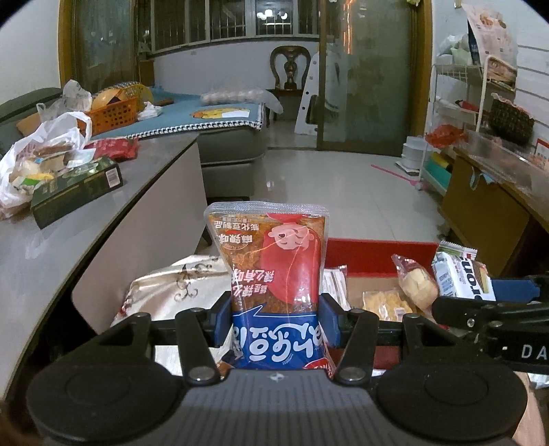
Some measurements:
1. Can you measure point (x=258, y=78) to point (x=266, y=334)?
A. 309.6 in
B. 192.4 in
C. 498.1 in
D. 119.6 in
D
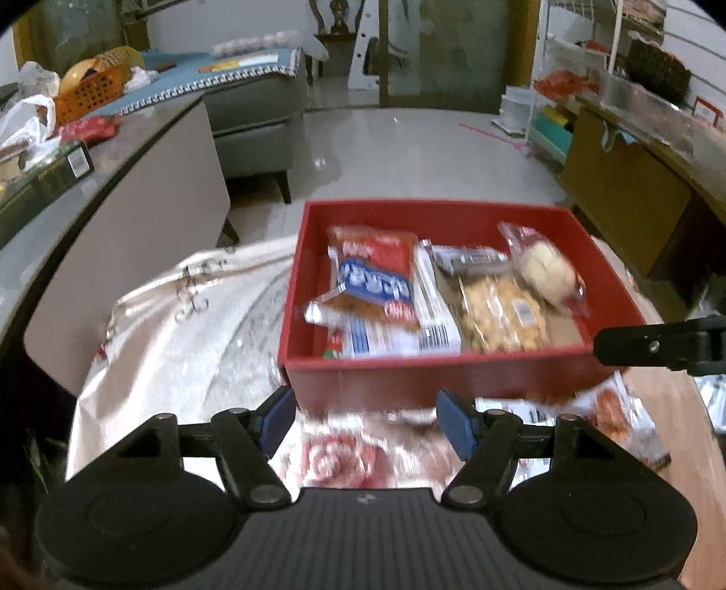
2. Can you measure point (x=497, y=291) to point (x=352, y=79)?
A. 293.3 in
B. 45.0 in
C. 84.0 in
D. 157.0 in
C
